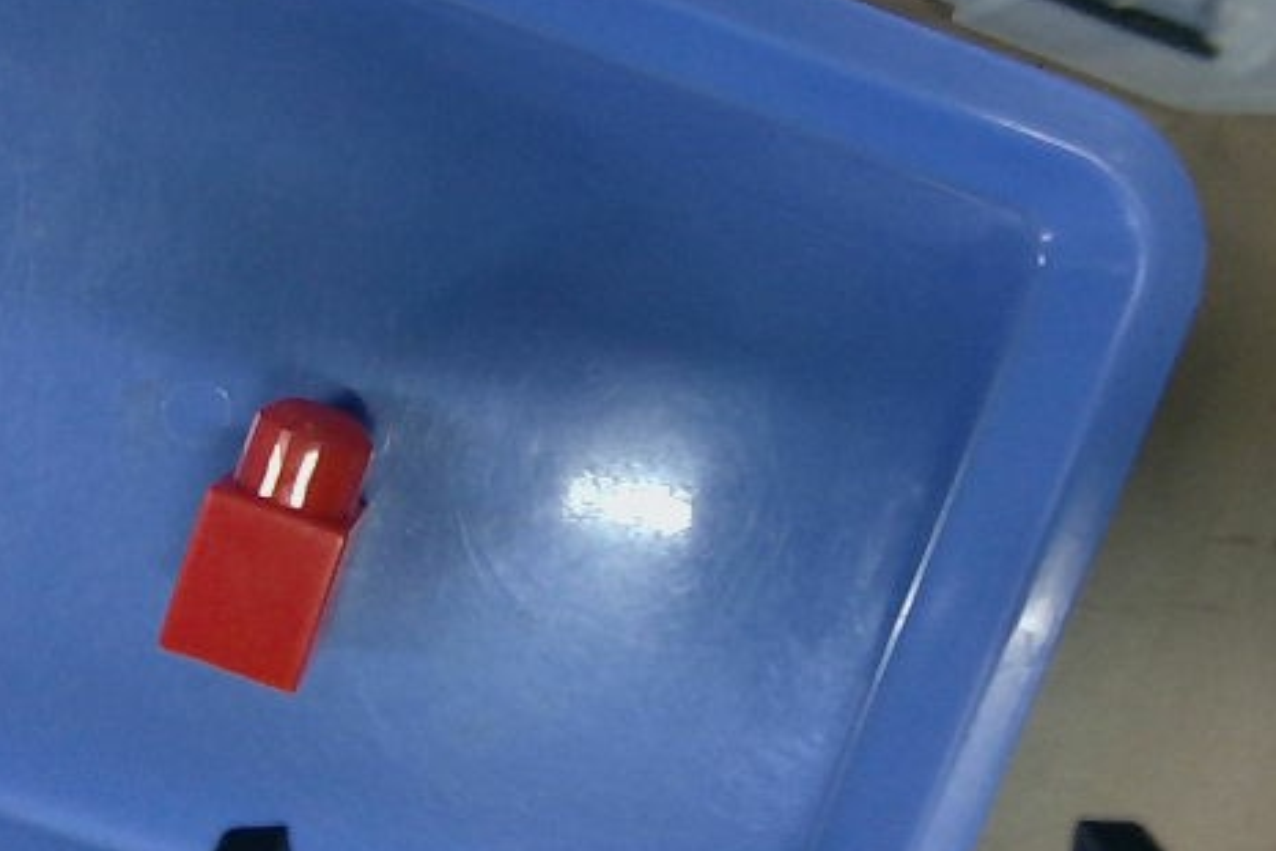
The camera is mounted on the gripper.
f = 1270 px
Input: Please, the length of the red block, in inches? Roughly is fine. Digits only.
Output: 2
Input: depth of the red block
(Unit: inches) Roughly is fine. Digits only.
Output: 10
